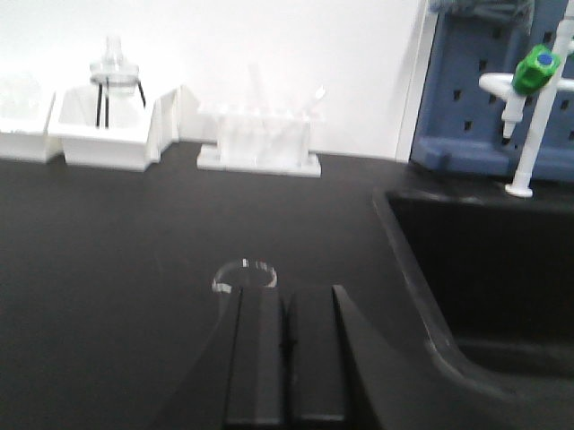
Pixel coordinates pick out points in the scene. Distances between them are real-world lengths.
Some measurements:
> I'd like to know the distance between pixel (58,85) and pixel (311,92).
roughly 17.8 in
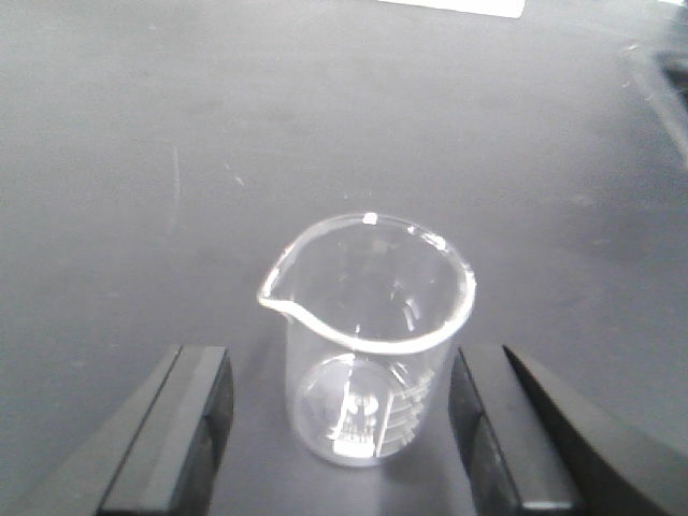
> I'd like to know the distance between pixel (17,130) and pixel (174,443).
roughly 10.4 in
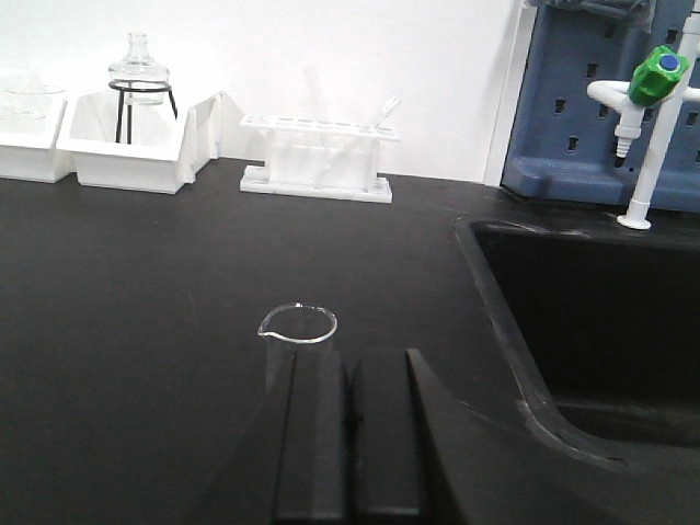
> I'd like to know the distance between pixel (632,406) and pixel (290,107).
roughly 28.0 in
